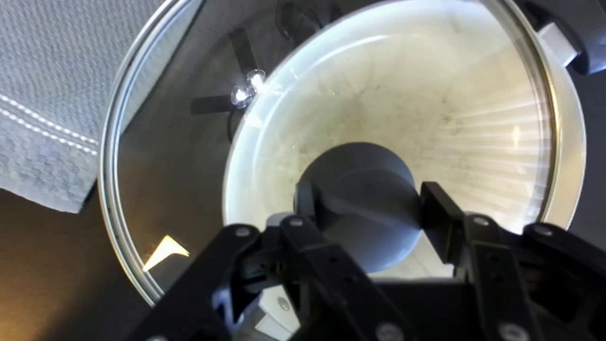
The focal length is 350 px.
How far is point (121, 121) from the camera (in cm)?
17.8
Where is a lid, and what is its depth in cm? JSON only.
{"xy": [415, 76], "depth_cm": 27.0}
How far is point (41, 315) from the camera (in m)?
0.290
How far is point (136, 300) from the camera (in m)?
0.301
